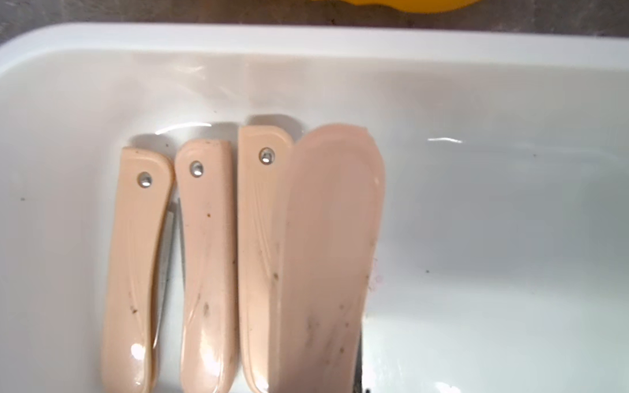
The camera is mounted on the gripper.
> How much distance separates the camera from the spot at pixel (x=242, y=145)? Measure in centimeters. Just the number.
14.4
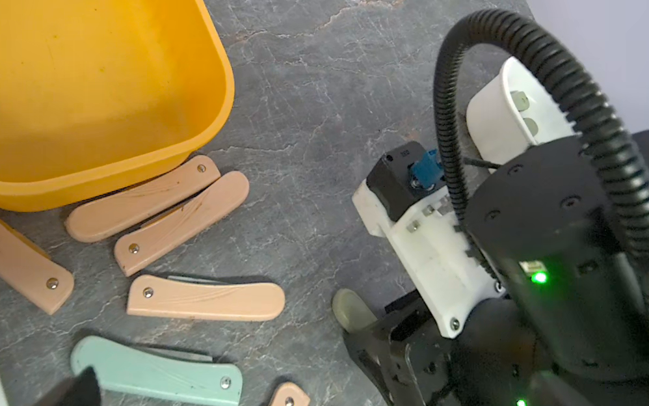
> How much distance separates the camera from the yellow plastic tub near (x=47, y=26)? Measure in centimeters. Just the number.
28.4
